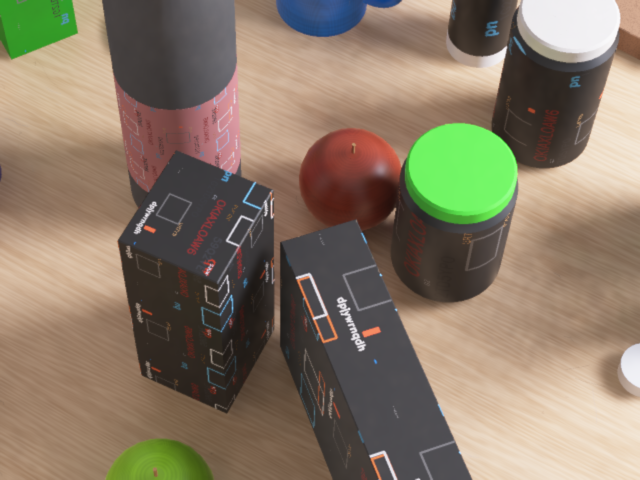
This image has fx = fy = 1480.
The difference in camera distance, the point at (39, 342) minus the box at (200, 279), is 181 millimetres.
The range from the camera to the point at (256, 76) is 1235 millimetres.
The distance between the lens and the jar at (554, 78) is 1089 millimetres.
As far as I can tell, the point at (469, 179) is 1035 millimetres from the camera.
A straight line from the jar at (554, 78) to the box at (200, 279) would be 332 millimetres long.
The real-world distance between the point at (72, 317) and the point at (63, 189) is approximately 116 millimetres.
In the real scene, the point at (379, 437) and the point at (256, 76) are separated by 429 millimetres, point to point.
The camera depth at the point at (72, 317) is 1112 millimetres.
